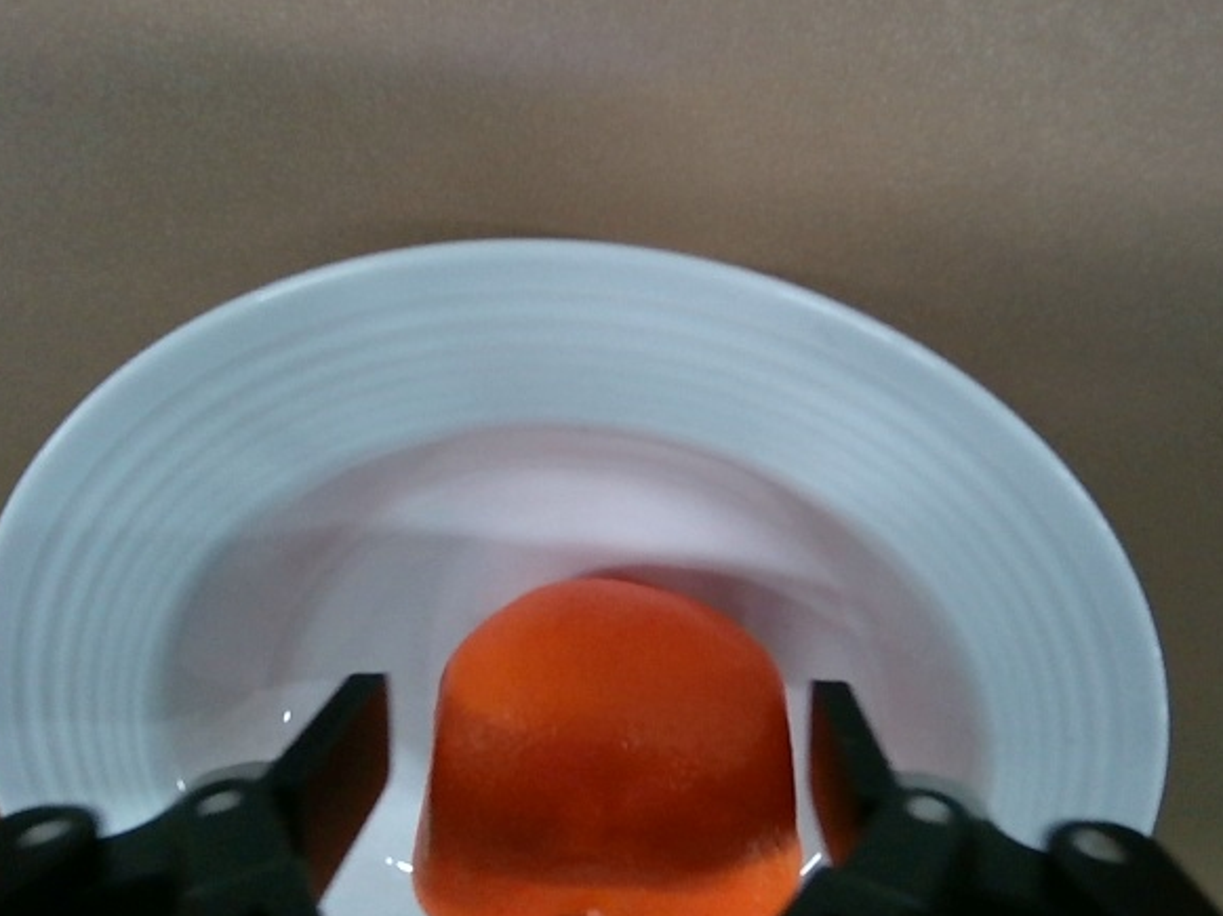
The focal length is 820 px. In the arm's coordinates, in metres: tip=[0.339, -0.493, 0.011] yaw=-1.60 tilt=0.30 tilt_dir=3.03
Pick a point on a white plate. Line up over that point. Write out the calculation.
White plate: pixel (158, 460)
Spot straight below the gripper: (605, 683)
Offset right in the image ~ -0.068 m
Offset up in the image ~ 0.066 m
Image right, in the arm's axes = (cos(yaw), sin(yaw)) = (cos(-1.60), sin(-1.60)) = (-0.029, -1.000)
Image up, in the arm's axes = (-sin(yaw), cos(yaw)) = (1.000, -0.029)
Move = offset right * image right + offset up * image up = -0.068 * (-0.029, -1.000) + 0.066 * (1.000, -0.029) = (0.068, 0.066) m
New position = tip + move = (0.339, -0.493) + (0.068, 0.066) = (0.407, -0.427) m
Distance to move = sqrt(0.068**2 + 0.066**2) = 0.095 m
Already lined up (within 0.02 m)? 0.095 >= 0.02, so no
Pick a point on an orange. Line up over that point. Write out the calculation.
Orange: pixel (603, 742)
Spot straight below the gripper: (605, 683)
Offset right in the image ~ 0.004 m
Offset up in the image ~ 0.029 m (measured in the arm's xy plane; from this camera angle, the point appears below the landing spot)
Image right, in the arm's axes = (cos(yaw), sin(yaw)) = (cos(-1.60), sin(-1.60)) = (-0.029, -1.000)
Image up, in the arm's axes = (-sin(yaw), cos(yaw)) = (1.000, -0.029)
Move = offset right * image right + offset up * image up = 0.004 * (-0.029, -1.000) + 0.029 * (1.000, -0.029) = (0.029, -0.005) m
New position = tip + move = (0.339, -0.493) + (0.029, -0.005) = (0.368, -0.498) m
Distance to move = sqrt(0.029**2 + (-0.005)**2) = 0.029 m
Already lined up (within 0.02 m)? 0.029 >= 0.02, so no
